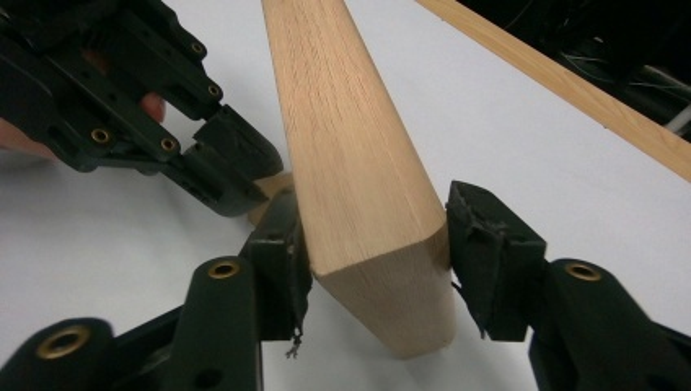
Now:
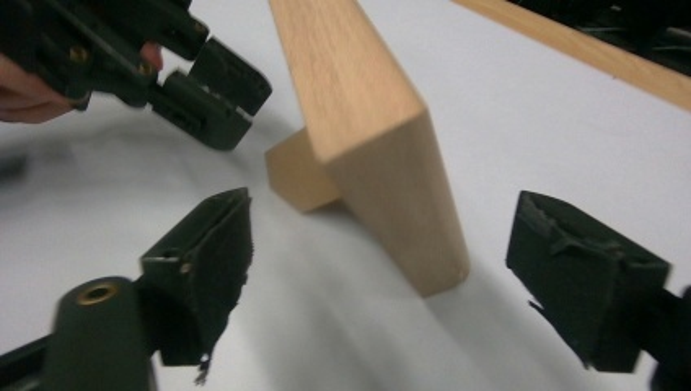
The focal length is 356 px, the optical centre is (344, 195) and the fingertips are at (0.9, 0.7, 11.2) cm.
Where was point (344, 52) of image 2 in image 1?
[352, 127]
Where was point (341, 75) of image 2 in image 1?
[346, 158]
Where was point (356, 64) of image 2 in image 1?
[365, 144]
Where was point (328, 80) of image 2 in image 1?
[330, 160]
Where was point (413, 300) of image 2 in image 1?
[393, 361]
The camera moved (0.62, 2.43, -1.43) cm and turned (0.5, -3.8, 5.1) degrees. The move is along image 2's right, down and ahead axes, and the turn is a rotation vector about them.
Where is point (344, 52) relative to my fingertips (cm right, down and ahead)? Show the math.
In image 1: (352, 127)
Lens distortion: small
With the camera's turn undone = (352, 127) rotated by (-0.5, 3.8, -5.1) degrees = (370, 129)
Disparity in y = 129 - 52 = 77 px
Pixels from centre = 129 - 195 = -66 px
Depth = (focal length × move down - pixels from centre × move ahead) / disparity = (356 × 2.43 - (-66) × (-1.43)) / 77 = (865.08 - 94.38) / 77 = 770.7 / 77 = 10.0 cm
Right of the camera = (x - centre x) × depth / focal length = (344 - 344) × 10.0 / 356 = 0.0 cm
Down from the camera = (y - centre y) × depth / focal length = (52 - 195) × 10.0 / 356 = -4.0 cm
Offset = (right, down, depth) - fingertips = (0.0, -4.0, 10.0) - (0.9, 0.7, 11.2) = (-0.9, -4.7, -1.2) cm
Between the fingers? no
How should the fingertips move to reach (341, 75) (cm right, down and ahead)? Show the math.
In image 1: (346, 158)
Lens distortion: small
With the camera's turn undone = (346, 158) rotated by (-0.5, 3.8, -5.1) degrees = (366, 160)
Disparity in y = 160 - 75 = 85 px
Pixels from centre = 160 - 195 = -35 px
Depth = (focal length × move down - pixels from centre × move ahead) / disparity = (356 × 2.43 - (-35) × (-1.43)) / 85 = (865.08 - 50.05) / 85 = 815.03 / 85 = 9.6 cm
Right of the camera = (x - centre x) × depth / focal length = (341 - 344) × 9.6 / 356 = -0.1 cm
Down from the camera = (y - centre y) × depth / focal length = (75 - 195) × 9.6 / 356 = -3.2 cm
Offset = (right, down, depth) - fingertips = (-0.1, -3.2, 9.6) - (0.9, 0.7, 11.2) = (-1.0, -3.9, -1.6) cm
Between the fingers? no
